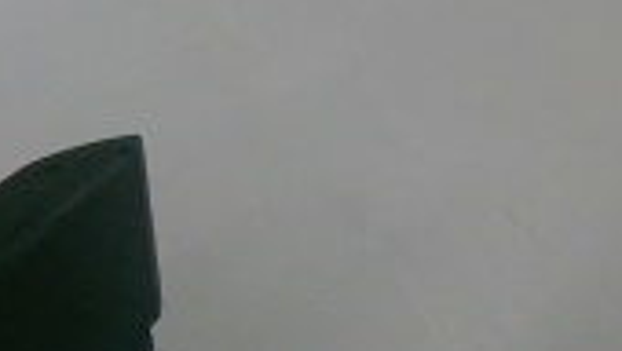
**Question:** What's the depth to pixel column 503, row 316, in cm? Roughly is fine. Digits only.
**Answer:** 18

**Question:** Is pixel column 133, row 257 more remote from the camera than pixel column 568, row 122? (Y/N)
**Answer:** N

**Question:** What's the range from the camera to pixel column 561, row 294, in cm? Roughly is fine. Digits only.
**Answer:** 19

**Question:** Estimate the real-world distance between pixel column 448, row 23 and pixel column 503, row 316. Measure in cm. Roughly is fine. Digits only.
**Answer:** 11

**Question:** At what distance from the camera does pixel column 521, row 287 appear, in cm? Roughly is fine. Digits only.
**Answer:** 19

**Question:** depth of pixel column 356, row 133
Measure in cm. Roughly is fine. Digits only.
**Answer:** 22

